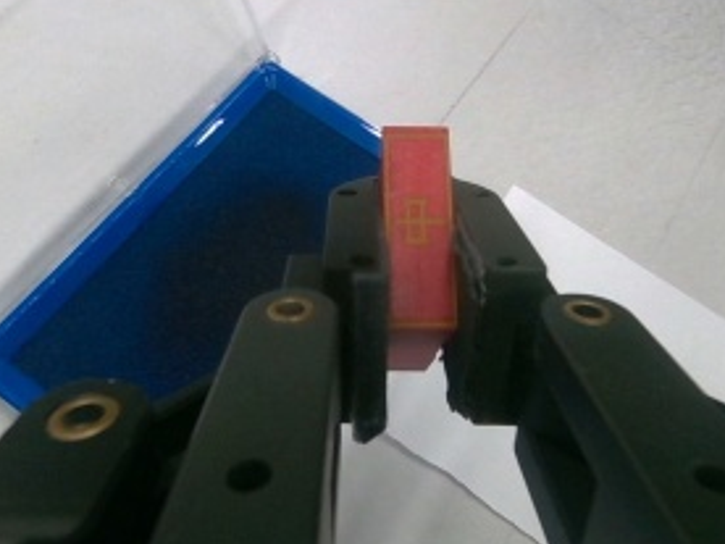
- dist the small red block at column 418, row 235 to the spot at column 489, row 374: 2.7 centimeters.
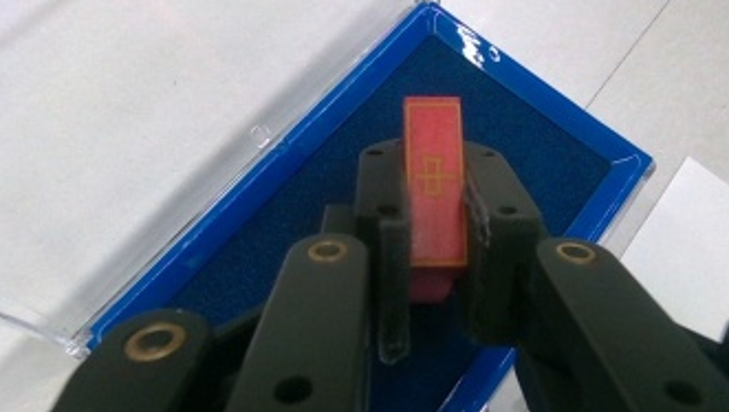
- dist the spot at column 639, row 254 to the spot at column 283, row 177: 10.7 centimeters.
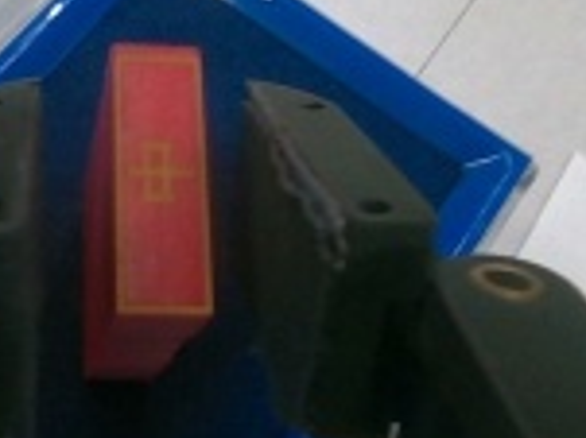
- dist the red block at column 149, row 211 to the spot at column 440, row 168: 7.3 centimeters.
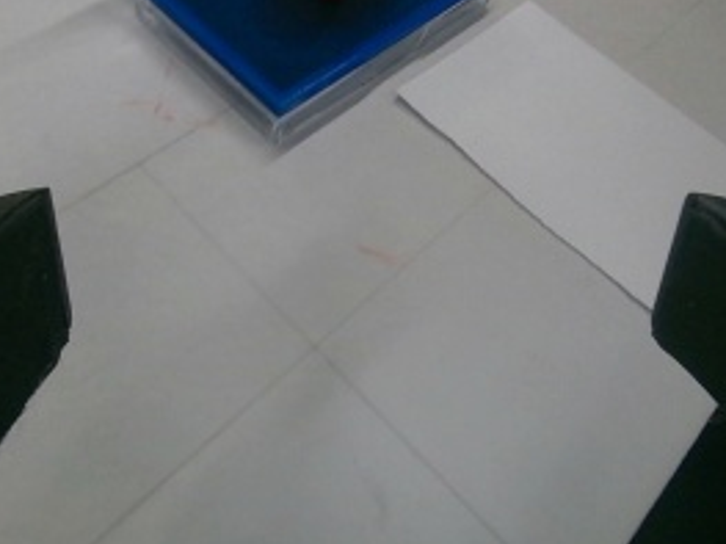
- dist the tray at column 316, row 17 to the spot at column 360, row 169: 6.7 centimeters.
